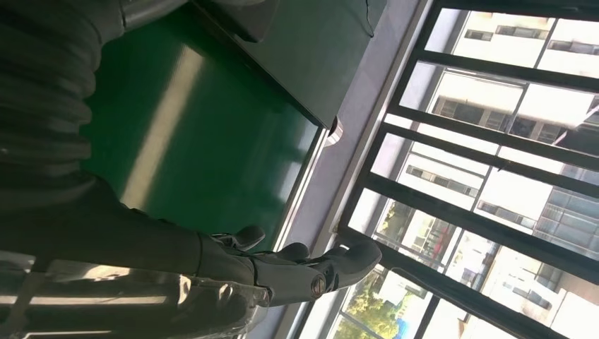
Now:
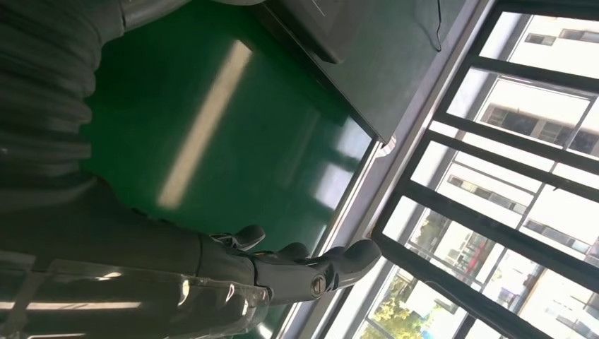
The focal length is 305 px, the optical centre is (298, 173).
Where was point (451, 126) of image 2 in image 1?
[404, 117]
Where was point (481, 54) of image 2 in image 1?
[426, 48]
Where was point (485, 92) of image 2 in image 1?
[434, 84]
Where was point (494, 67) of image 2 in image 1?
[439, 60]
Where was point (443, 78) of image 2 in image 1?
[394, 73]
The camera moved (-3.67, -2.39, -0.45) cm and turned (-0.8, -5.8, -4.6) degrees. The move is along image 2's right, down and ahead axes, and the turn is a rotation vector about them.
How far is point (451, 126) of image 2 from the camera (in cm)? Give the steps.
Match in image 1: (404, 117)
Lens distortion: small
Corrected for the turn = (404, 117) rotated by (0.8, 5.8, 4.6) degrees = (445, 120)
Disparity in x = 445 - 451 = -6 px, too small to triangulate
Estimated depth ≈ 211.3 cm
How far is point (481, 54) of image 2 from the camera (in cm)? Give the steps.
Match in image 1: (426, 48)
Lens distortion: small
Corrected for the turn = (426, 48) rotated by (0.8, 5.8, 4.6) degrees = (476, 49)
Disparity in x = 476 - 481 = -5 px, too small to triangulate
Estimated depth ≈ 209.2 cm
